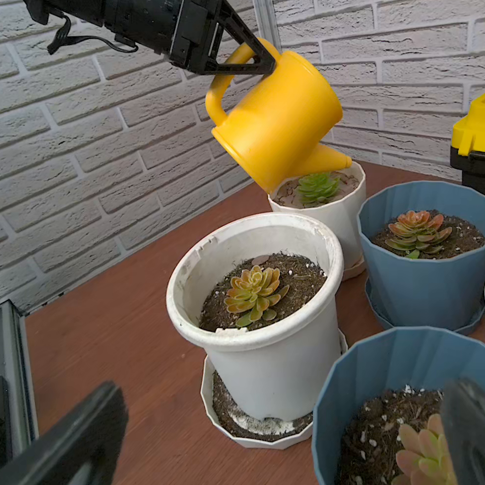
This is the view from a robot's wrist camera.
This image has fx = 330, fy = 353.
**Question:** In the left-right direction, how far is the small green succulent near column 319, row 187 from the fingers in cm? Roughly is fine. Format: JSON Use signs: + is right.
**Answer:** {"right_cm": 4}

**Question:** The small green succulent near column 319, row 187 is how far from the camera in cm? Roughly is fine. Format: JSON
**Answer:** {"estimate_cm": 45}

